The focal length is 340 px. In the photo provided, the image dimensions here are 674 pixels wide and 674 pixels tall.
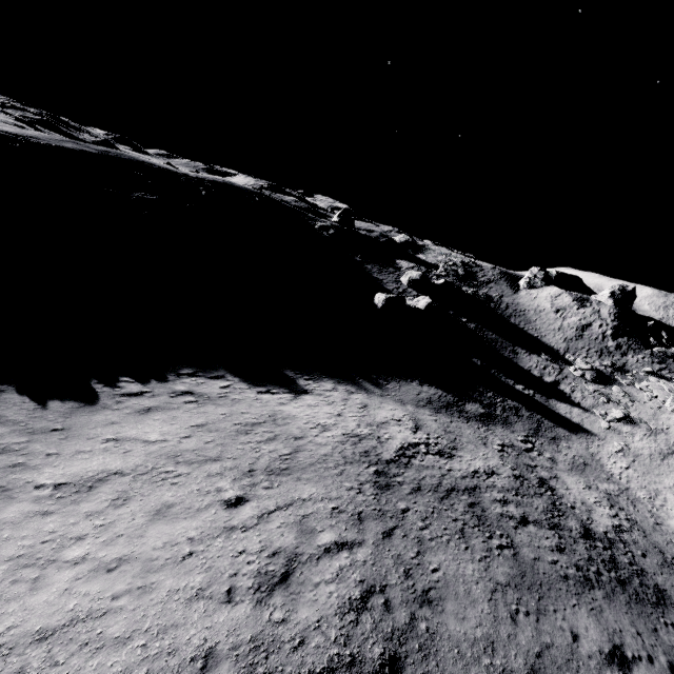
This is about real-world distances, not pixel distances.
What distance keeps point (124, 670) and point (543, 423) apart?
1110 inches

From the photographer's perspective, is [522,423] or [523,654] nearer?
[523,654]

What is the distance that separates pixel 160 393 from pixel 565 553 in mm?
18082

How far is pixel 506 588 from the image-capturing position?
35.7 ft

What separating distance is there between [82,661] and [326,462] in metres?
8.63

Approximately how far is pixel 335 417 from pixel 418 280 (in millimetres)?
26752

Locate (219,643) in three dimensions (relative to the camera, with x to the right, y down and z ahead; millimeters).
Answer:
(-2500, 6537, 7176)

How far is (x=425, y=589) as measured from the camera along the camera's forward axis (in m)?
9.82

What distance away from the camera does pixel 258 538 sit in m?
9.67

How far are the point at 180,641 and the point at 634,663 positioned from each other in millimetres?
12974

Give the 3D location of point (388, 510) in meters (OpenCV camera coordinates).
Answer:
(1.86, 6.30, 12.26)

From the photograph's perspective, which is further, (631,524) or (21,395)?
(631,524)

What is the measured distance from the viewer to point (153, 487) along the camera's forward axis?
10.3m

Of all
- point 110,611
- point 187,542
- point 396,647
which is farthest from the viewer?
point 187,542

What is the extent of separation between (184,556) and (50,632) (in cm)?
266

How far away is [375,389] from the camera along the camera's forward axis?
2256cm

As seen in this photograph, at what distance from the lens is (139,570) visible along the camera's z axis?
8.02m

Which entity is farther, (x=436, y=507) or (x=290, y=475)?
(x=436, y=507)

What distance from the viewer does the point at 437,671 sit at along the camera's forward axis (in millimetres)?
7953

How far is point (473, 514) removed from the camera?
13766mm

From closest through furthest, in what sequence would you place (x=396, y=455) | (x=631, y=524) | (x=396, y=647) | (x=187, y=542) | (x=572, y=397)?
(x=396, y=647)
(x=187, y=542)
(x=396, y=455)
(x=631, y=524)
(x=572, y=397)

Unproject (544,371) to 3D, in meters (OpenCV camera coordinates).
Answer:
(20.04, 3.30, 32.47)

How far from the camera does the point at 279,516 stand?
10578mm
